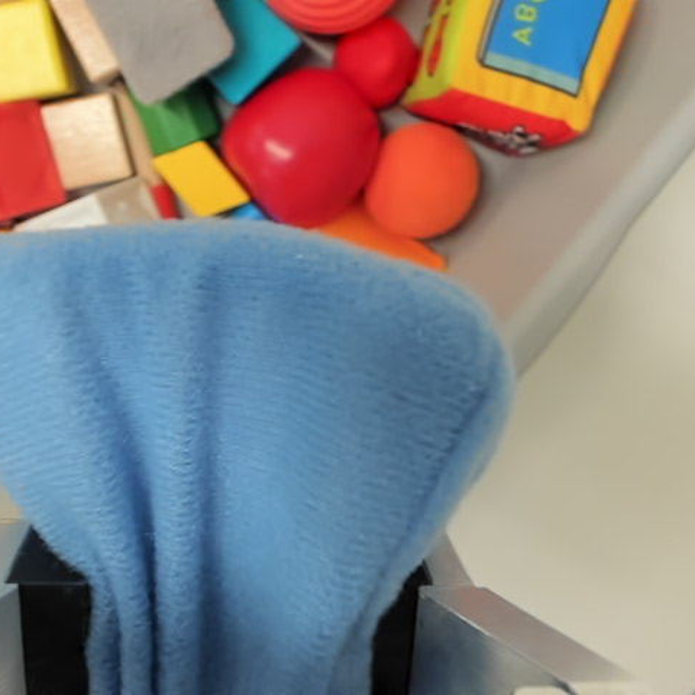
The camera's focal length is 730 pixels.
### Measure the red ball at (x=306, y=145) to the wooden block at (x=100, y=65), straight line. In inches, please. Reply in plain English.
The wooden block at (x=100, y=65) lies at a distance from the red ball at (x=306, y=145) of about 4 inches.

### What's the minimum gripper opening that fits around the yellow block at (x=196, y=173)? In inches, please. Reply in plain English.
The real-world width of the yellow block at (x=196, y=173) is close to 1 inch.

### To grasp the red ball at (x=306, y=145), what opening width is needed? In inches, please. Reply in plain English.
The width of the red ball at (x=306, y=145) is 3 inches.

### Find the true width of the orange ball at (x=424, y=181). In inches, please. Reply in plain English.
Width-wise, the orange ball at (x=424, y=181) comes in at 2 inches.

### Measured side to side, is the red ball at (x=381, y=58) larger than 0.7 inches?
Yep

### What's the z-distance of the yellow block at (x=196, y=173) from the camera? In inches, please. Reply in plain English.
The camera is separated from the yellow block at (x=196, y=173) by 16 inches.

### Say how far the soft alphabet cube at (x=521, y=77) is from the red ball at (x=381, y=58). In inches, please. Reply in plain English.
The soft alphabet cube at (x=521, y=77) and the red ball at (x=381, y=58) sit about 3 inches from each other.

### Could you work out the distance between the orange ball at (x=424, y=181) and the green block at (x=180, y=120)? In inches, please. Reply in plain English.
Taking depth into account, the orange ball at (x=424, y=181) and the green block at (x=180, y=120) are 5 inches apart.

